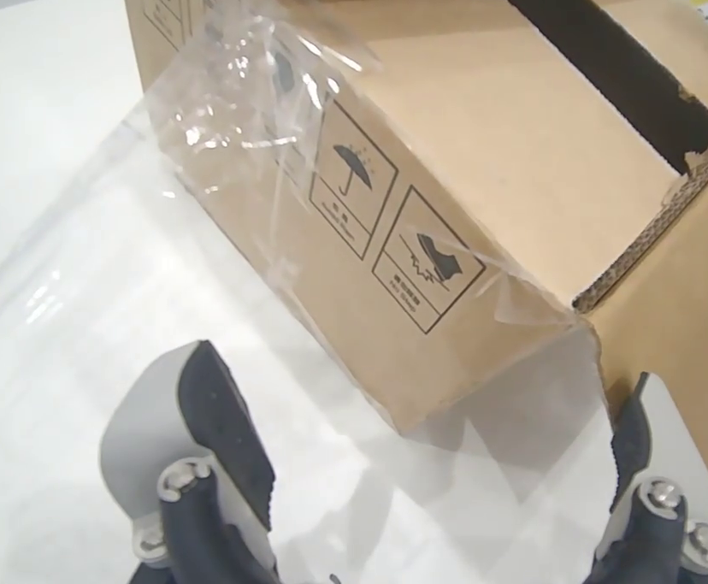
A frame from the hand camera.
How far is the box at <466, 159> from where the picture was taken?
That's 12.3 cm.
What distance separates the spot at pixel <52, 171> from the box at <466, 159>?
approx 26.3 cm
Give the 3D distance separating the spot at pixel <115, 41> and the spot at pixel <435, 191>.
Looks like 33.0 cm.
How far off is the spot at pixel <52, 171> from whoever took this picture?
The spot at pixel <52, 171> sits about 27.7 cm away.
